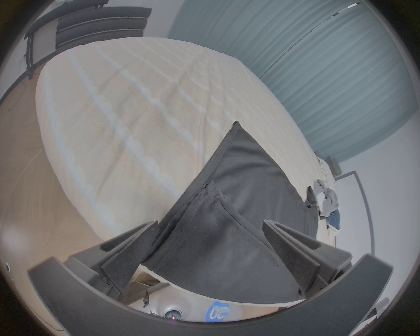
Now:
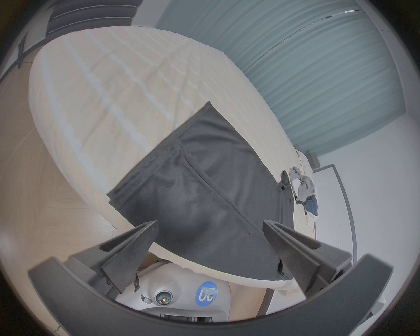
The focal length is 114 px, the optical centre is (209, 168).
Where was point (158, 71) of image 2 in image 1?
[178, 88]
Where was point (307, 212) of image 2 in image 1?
[329, 226]
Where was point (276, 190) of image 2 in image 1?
[303, 210]
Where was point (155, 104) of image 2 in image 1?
[179, 131]
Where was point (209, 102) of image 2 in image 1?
[237, 122]
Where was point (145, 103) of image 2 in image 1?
[168, 132]
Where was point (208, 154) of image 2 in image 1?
[241, 190]
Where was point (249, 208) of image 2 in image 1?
hidden
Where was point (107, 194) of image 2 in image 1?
hidden
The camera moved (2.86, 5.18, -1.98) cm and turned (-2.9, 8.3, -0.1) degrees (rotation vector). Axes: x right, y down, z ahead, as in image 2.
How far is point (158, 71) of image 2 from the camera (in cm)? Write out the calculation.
Match in image 1: (178, 88)
Lens distortion: too large to triangulate
Depth by eye ≈ 20.8 cm
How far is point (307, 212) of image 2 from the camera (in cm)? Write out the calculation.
Match in image 1: (329, 226)
Lens distortion: too large to triangulate
Depth by eye ≈ 67.6 cm
